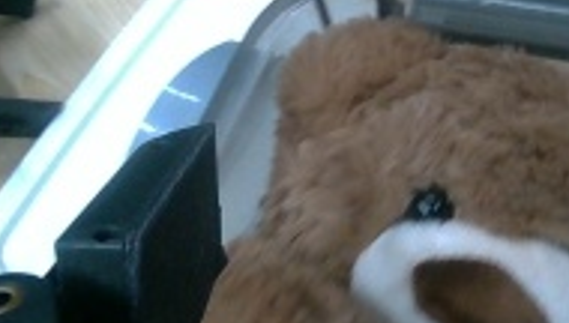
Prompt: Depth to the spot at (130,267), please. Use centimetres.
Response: 7.3 centimetres.

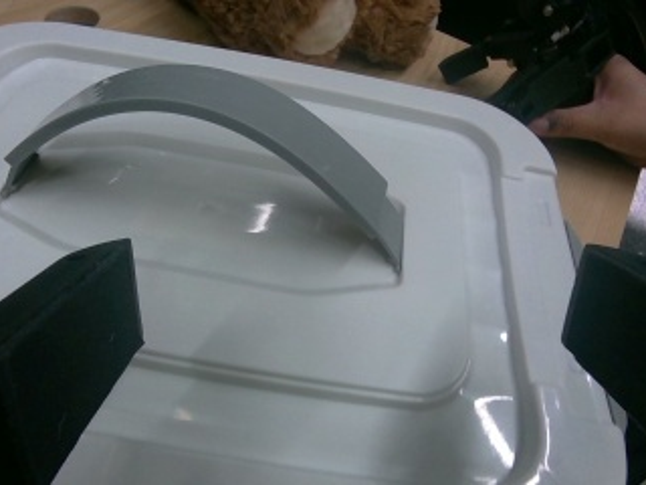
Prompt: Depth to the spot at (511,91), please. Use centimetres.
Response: 33.1 centimetres.

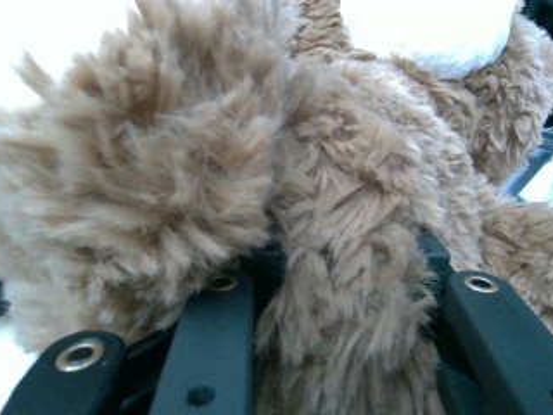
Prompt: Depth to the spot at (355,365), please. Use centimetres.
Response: 7.0 centimetres.

